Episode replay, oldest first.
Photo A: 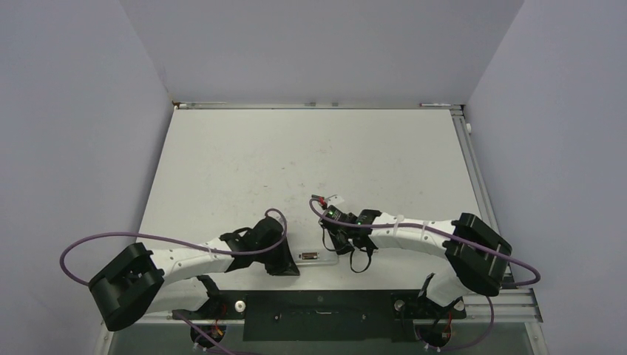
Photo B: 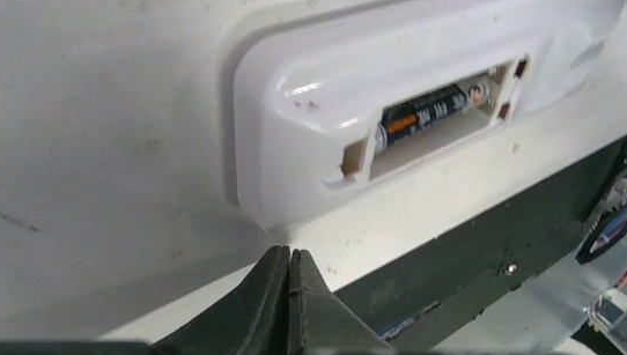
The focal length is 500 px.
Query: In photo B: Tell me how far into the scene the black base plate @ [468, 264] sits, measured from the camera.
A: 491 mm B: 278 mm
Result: B
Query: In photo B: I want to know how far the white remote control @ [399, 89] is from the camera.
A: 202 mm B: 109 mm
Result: B
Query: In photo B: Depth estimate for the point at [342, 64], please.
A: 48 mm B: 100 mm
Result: B
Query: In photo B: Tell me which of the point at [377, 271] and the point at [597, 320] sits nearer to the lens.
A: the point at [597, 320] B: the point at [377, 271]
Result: B
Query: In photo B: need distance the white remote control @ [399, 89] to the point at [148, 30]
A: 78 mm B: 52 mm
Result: B
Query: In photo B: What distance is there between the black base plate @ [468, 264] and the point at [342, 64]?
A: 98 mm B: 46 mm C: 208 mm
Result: C
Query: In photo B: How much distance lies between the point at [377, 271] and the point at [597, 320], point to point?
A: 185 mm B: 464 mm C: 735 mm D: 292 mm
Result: C
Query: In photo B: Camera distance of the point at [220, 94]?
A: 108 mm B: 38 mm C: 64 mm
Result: A
